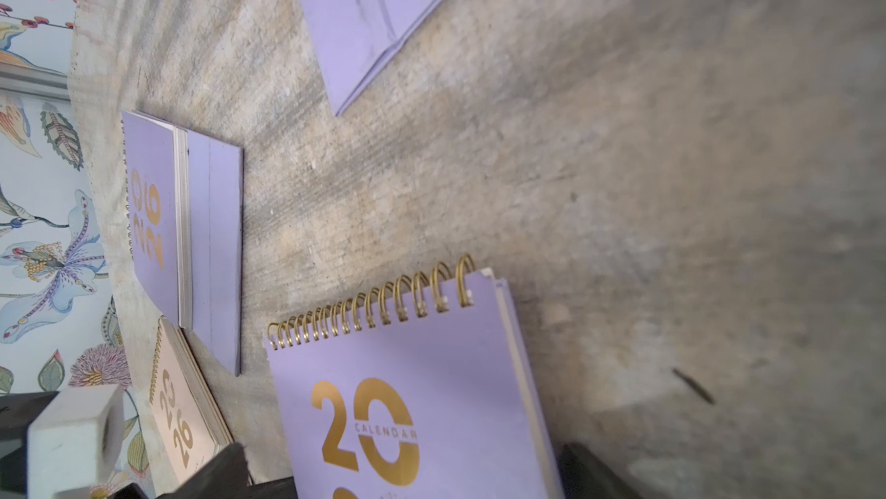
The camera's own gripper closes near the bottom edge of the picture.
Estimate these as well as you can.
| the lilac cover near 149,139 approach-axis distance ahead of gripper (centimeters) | 21.8 |
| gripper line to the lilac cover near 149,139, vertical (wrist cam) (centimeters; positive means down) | -6.5 |
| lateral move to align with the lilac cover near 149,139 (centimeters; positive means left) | 20.8 |
